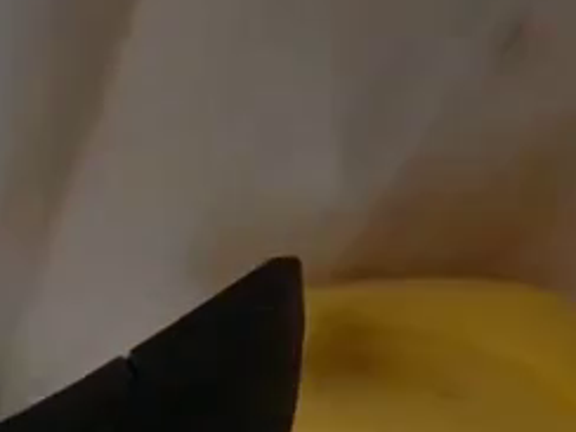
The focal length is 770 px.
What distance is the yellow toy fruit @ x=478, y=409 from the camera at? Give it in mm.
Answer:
105 millimetres
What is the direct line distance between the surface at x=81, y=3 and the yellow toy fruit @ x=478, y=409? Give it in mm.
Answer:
83 millimetres
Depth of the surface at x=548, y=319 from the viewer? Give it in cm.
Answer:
10.8 centimetres
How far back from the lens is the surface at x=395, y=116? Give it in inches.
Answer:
4.5 inches
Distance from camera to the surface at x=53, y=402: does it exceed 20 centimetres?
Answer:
No
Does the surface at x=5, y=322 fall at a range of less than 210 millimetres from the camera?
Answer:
Yes
